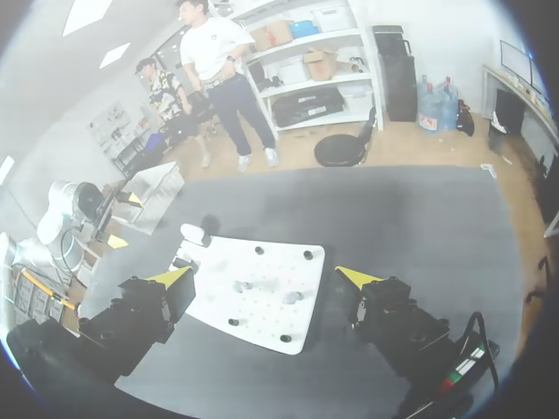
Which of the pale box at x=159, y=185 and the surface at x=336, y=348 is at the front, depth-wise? The surface at x=336, y=348 sits closer.
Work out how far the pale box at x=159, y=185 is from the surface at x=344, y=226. I get 49.9 cm.
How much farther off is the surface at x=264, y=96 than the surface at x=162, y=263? Depth difference is 130.1 cm.
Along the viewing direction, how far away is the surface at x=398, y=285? The camera is 7.0 cm from the surface at x=398, y=285.
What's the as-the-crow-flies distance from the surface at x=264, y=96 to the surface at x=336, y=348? I'd say 199.0 cm.
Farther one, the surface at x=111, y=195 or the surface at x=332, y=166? The surface at x=332, y=166 is the more distant one.
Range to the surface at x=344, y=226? Maybe 29.2 cm.
